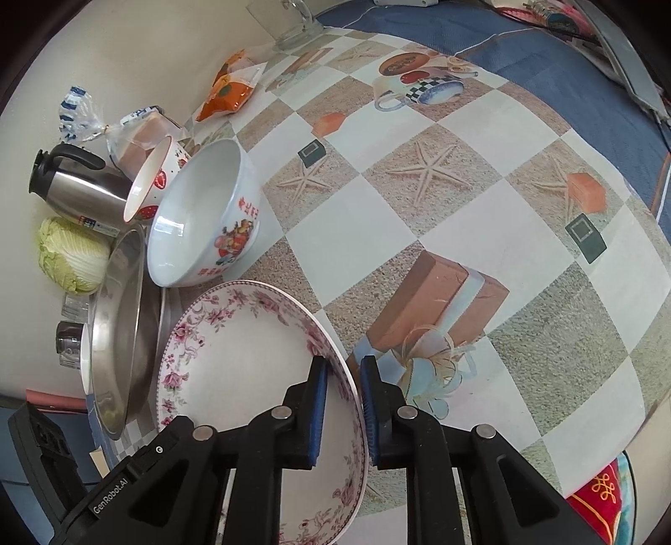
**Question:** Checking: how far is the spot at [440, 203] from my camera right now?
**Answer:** 128 mm

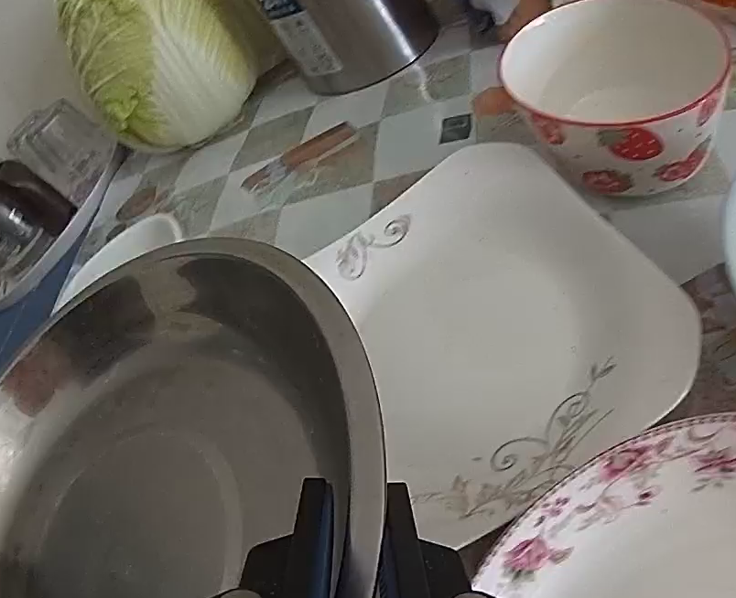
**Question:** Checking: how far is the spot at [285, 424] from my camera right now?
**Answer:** 161 mm

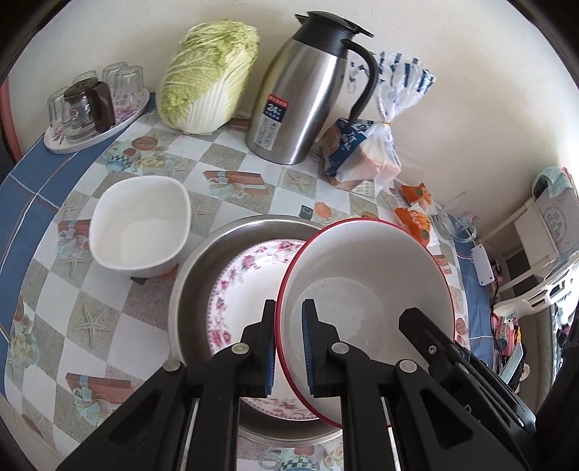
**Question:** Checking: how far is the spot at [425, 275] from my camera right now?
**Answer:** 132 mm

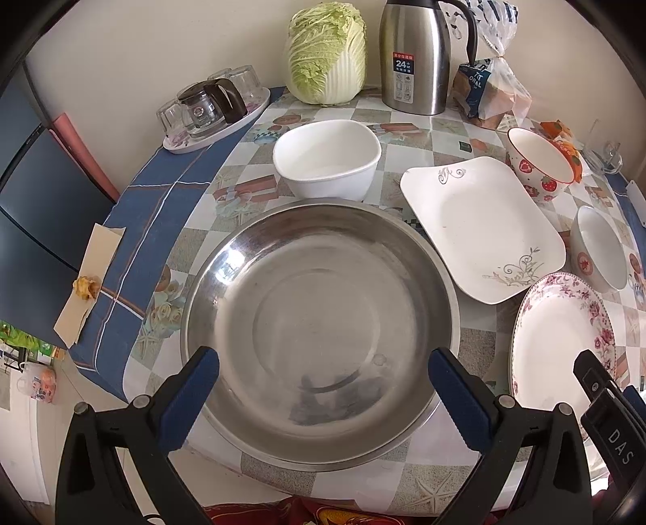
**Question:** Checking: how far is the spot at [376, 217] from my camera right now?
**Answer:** 218 mm

